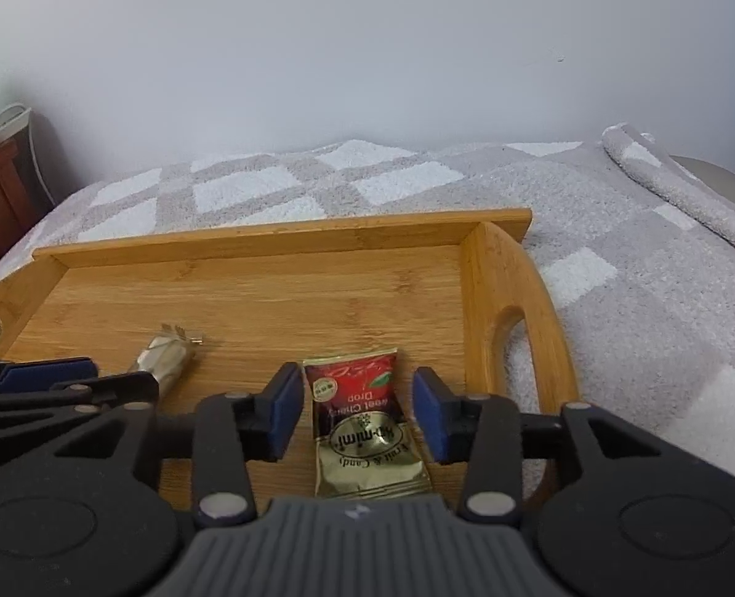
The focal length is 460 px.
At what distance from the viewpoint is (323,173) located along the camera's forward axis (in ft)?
1.332

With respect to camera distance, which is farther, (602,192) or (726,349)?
(602,192)

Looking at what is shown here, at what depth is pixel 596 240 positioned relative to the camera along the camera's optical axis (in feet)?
0.871

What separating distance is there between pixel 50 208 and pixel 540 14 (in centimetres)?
75.1

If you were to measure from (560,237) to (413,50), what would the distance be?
0.854 ft

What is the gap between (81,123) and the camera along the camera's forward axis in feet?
1.717

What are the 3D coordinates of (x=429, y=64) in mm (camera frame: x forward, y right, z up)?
(417, 63, 234)

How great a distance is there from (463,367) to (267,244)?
0.469 ft

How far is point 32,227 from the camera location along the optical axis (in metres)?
0.524

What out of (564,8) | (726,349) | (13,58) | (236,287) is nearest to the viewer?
(726,349)

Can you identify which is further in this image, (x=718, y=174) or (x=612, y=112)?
(x=612, y=112)

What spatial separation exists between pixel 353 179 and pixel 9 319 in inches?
11.94

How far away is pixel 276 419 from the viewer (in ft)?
0.334

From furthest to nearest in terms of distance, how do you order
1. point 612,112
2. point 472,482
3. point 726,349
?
1. point 612,112
2. point 726,349
3. point 472,482

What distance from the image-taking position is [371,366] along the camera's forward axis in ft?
0.606

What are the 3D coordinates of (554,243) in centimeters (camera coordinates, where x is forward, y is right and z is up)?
(26.8, 11.6, 3.3)

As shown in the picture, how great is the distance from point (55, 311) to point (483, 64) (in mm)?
438

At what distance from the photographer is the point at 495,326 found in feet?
0.629

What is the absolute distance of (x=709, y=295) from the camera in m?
0.212

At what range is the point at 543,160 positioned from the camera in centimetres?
37.9

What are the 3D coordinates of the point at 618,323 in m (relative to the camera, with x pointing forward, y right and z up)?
(0.210, 0.128, -0.015)

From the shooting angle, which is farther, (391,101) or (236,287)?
(391,101)

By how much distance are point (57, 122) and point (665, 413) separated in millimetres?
752
